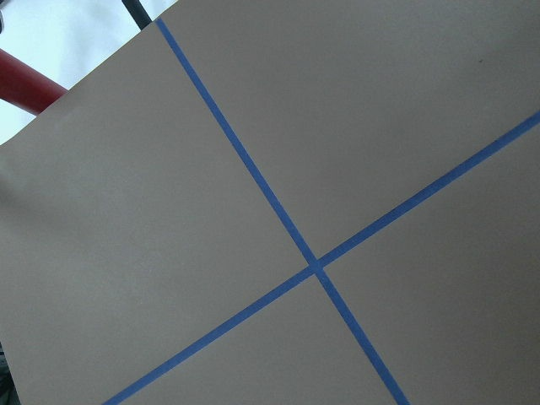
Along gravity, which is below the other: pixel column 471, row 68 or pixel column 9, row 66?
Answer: Pixel column 471, row 68
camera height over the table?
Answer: 40.9 cm
